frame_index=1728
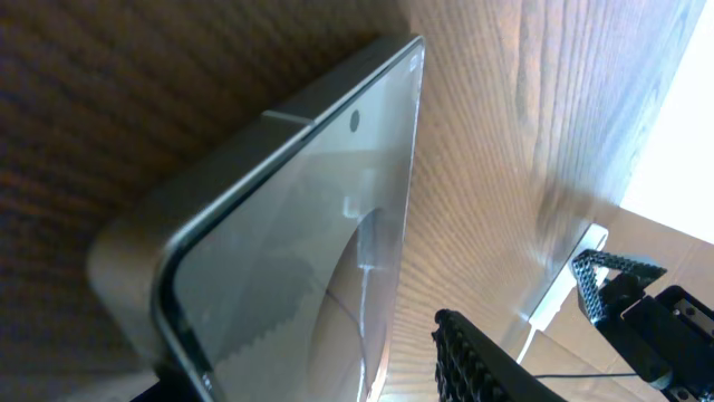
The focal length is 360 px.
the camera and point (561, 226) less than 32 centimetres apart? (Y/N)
N
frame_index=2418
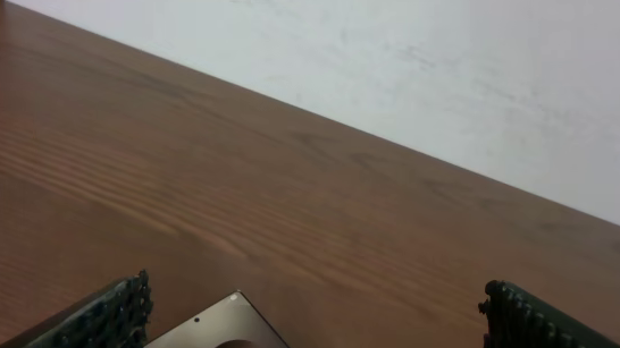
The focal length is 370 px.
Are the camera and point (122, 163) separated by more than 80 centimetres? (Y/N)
N
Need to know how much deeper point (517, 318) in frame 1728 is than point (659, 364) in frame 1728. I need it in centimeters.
It's 27 centimetres deeper.
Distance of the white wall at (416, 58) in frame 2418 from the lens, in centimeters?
Close to 56 centimetres.
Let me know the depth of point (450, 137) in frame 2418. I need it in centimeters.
The depth is 61 centimetres.
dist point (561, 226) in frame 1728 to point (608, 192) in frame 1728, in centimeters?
I get 28 centimetres.
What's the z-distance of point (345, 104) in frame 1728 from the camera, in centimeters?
Roughly 7 centimetres.
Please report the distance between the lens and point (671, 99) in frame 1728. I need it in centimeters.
58 centimetres, roughly.
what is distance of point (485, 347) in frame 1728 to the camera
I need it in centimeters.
7 centimetres or so.
